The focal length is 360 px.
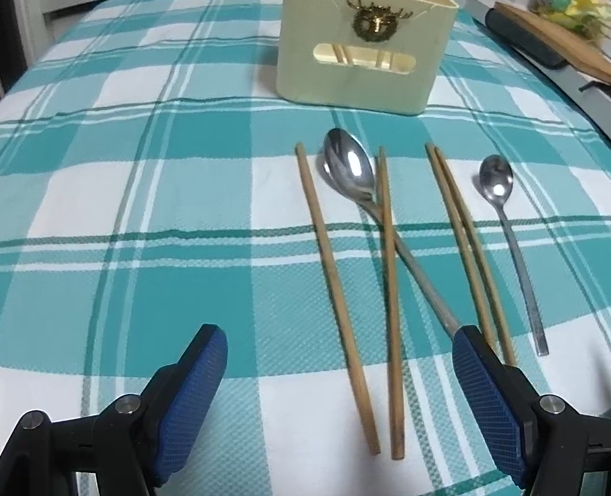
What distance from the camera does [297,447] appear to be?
0.154 metres

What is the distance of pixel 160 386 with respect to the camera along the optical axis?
83mm

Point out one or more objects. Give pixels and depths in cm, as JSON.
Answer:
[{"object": "small spoon", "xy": [497, 187], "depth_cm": 26.6}, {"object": "large spoon", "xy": [350, 166], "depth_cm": 25.4}, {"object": "teal plaid tablecloth", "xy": [105, 258], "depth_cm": 20.9}, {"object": "cream utensil holder", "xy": [367, 48], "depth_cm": 29.4}]

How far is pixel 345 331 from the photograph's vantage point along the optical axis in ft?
0.629

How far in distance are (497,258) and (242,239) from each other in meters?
0.178

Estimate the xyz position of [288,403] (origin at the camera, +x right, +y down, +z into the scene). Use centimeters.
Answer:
(-1.0, 7.6, 16.8)

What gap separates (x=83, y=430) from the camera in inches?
2.68

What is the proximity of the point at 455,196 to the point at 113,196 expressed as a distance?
10.28 inches

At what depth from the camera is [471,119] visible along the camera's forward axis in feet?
1.165

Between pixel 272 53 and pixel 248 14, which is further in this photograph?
pixel 248 14

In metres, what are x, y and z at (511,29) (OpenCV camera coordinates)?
(0.394, -0.429, 0.533)

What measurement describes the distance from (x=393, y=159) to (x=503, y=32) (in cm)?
54.2

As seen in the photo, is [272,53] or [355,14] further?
[272,53]

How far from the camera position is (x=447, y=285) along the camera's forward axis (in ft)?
0.717

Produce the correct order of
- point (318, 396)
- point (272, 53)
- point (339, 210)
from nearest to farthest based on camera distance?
point (318, 396) → point (339, 210) → point (272, 53)

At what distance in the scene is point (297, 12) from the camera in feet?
0.857

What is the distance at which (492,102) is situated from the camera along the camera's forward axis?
1.272 ft

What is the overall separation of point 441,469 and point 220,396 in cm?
11.5
